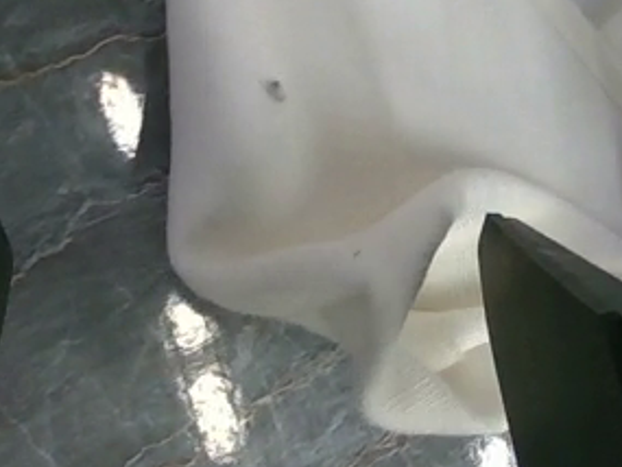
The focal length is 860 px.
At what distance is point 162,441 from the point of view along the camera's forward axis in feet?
0.64

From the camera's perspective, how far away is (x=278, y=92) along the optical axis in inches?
7.64

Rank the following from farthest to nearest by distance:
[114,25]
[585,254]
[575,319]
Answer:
[585,254] > [114,25] > [575,319]

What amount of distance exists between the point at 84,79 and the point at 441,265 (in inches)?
3.48

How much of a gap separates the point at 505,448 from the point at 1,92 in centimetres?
16.6

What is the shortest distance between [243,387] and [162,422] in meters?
0.02

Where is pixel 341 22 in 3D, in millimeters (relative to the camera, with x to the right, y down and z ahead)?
(7, -50, 202)

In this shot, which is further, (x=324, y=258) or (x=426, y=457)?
(x=426, y=457)

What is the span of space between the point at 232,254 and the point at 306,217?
2.0 cm

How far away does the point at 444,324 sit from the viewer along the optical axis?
195 mm

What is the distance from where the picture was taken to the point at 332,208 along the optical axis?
7.95 inches

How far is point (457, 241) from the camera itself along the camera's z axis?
0.639 ft

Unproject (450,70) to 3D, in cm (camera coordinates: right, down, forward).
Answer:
(3.6, -4.2, 21.9)

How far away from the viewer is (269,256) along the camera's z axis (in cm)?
18.8

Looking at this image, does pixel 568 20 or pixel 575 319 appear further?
pixel 568 20

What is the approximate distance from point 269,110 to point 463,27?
0.06 meters

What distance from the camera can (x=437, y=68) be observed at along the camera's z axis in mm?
217

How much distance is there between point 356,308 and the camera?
185 millimetres

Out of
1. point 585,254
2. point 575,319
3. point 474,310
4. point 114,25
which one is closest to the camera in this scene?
point 575,319

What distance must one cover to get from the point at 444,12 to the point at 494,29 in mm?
17

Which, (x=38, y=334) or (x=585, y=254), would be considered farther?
(x=585, y=254)

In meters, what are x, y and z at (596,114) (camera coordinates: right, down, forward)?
(0.081, -0.034, 0.246)

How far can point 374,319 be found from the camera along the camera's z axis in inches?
7.18
